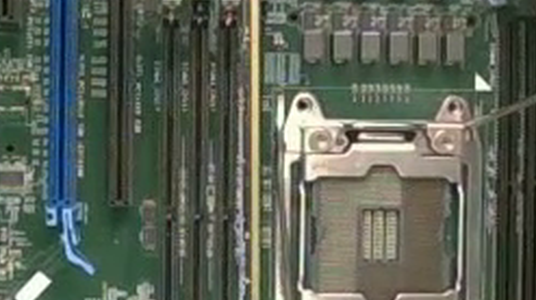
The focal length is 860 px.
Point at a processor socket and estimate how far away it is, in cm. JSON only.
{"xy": [376, 198], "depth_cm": 31.4}
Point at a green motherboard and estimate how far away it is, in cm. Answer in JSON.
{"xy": [59, 235], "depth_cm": 31.0}
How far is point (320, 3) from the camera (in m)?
0.32
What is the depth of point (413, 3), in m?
0.32
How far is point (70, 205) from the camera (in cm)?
30.2
